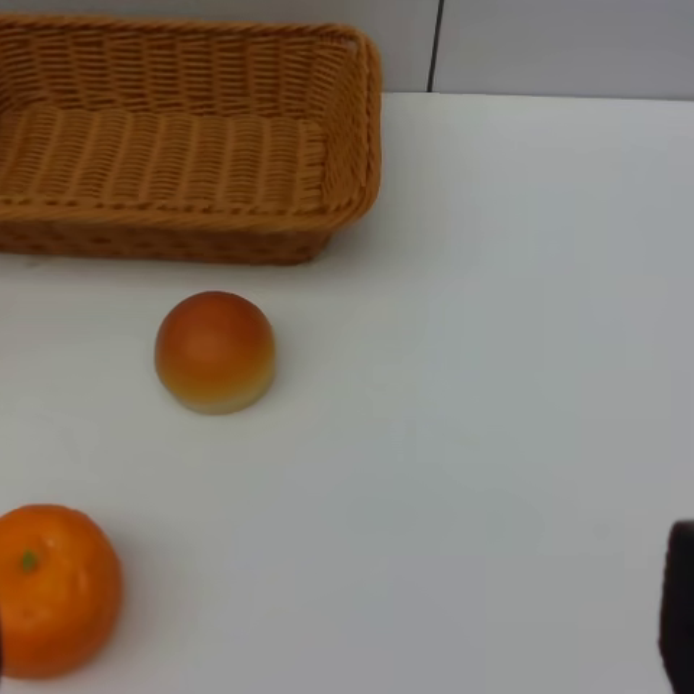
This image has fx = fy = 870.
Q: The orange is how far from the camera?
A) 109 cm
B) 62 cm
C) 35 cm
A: C)
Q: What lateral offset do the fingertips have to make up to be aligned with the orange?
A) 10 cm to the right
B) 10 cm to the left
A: B)
